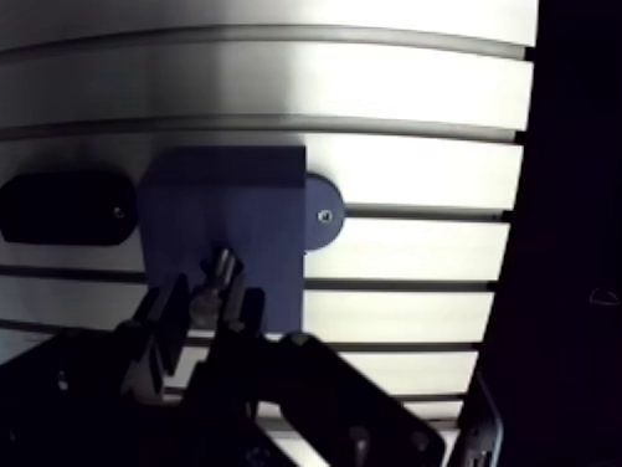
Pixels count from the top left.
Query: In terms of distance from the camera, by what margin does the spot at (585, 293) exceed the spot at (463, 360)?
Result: 113.1 cm
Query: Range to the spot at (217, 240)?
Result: 20.6 cm
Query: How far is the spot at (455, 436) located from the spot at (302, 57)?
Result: 29.8 cm
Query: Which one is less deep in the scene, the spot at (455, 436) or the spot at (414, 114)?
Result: the spot at (414, 114)
